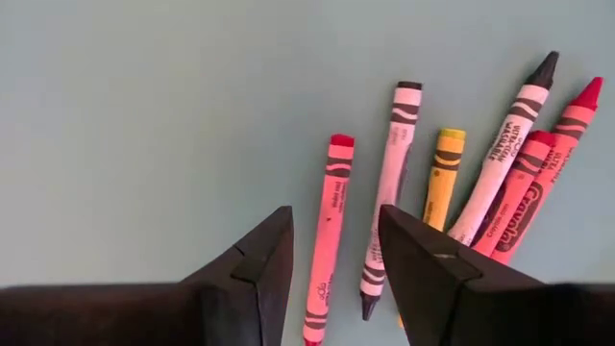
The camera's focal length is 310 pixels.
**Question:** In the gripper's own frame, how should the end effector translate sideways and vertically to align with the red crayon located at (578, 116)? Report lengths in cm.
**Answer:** 8.6 cm right, then 3.6 cm up

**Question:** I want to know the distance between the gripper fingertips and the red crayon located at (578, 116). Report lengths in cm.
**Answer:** 9.5 cm

